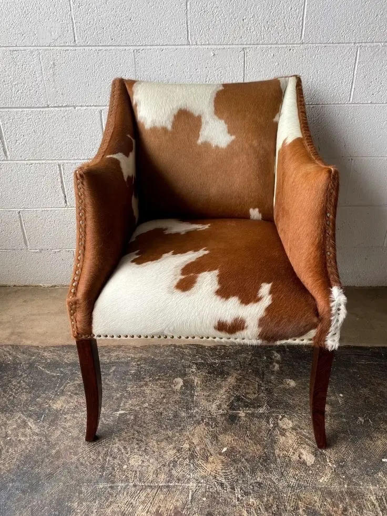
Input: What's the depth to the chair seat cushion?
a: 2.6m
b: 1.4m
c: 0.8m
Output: b
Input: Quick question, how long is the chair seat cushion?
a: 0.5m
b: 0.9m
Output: a
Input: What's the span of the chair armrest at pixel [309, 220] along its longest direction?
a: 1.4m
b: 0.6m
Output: b
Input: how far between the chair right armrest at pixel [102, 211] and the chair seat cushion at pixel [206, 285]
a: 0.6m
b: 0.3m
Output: b
